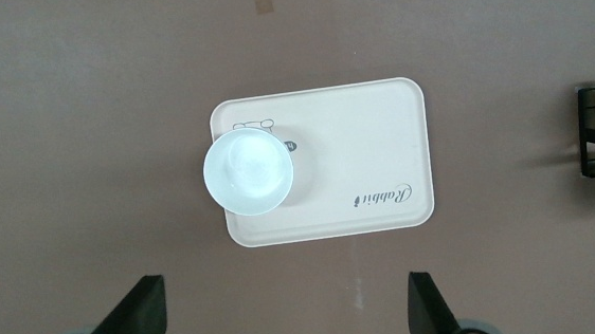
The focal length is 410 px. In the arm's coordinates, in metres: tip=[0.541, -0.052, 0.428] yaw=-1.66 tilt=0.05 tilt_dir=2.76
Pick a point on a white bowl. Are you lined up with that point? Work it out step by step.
White bowl: at (249, 163)
Spot straight below the gripper: (312, 127)
Gap right in the picture ≈ -0.089 m
Gap up in the picture ≈ -0.047 m
Picture right, in the arm's axes = (cos(yaw), sin(yaw)) = (cos(-1.66), sin(-1.66)) = (-0.089, -0.996)
Picture up, in the arm's axes = (-sin(yaw), cos(yaw)) = (0.996, -0.089)
Move = gap right * picture right + gap up * picture up = -0.089 * (-0.089, -0.996) + (-0.047) * (0.996, -0.089) = (-0.039, 0.093) m
Goal = tip + move = (0.541, -0.052) + (-0.039, 0.093) = (0.502, 0.041) m
Distance to move = sqrt((-0.039)^2 + 0.093^2) = 0.101 m
Lined up (within 0.02 m)? 0.101 >= 0.02, so no
